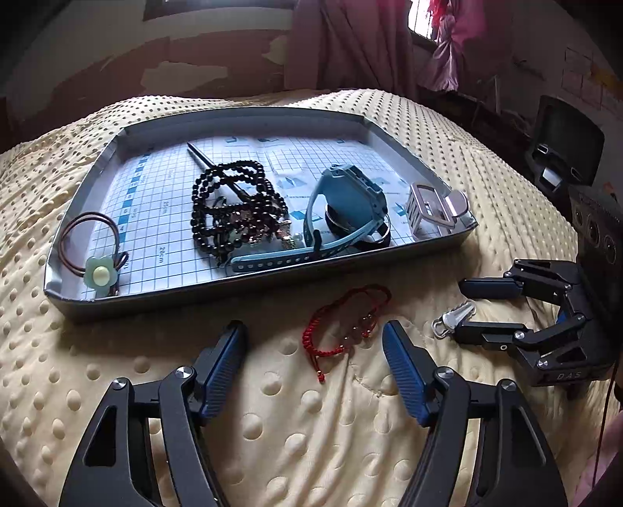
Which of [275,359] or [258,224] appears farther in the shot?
[258,224]

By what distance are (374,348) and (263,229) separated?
98 mm

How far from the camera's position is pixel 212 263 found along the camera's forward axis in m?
0.14

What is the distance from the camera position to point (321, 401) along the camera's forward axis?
0.317 ft

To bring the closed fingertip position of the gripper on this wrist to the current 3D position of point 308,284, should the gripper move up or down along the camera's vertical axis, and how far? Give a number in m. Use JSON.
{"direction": "up", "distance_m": 0.022}

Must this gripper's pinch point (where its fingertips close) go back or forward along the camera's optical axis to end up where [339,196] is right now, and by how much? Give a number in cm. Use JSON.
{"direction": "forward", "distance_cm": 3.8}

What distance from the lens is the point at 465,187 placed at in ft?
0.90

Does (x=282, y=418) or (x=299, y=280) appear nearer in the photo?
(x=282, y=418)

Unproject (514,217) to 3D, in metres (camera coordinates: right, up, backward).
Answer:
(0.280, 0.063, -0.241)

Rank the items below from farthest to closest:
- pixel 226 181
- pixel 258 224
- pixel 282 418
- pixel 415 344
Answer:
pixel 226 181 → pixel 258 224 → pixel 415 344 → pixel 282 418

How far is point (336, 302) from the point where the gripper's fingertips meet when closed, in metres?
0.02

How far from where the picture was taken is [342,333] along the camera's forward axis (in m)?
0.12

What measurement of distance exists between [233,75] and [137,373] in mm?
1064

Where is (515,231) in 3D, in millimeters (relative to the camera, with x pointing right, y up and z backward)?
(255, 39, -219)

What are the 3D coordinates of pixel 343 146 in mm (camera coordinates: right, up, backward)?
(40, 154, -288)

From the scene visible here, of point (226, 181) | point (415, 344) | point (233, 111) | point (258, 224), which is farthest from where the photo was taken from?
point (233, 111)

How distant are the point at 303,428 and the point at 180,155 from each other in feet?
0.86

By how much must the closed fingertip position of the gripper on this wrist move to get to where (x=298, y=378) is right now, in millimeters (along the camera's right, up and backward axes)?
(-6, -18, 30)

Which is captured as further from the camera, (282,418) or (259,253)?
(259,253)

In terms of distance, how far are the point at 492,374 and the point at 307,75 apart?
1068 mm

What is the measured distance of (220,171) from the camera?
0.18m

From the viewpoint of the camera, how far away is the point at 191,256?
5.63 inches

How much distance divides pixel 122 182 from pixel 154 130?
91 mm

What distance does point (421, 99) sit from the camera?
3.169 ft

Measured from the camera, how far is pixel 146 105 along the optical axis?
0.999 ft

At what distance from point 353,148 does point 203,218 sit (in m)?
0.22

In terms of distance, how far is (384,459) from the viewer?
8.1 cm
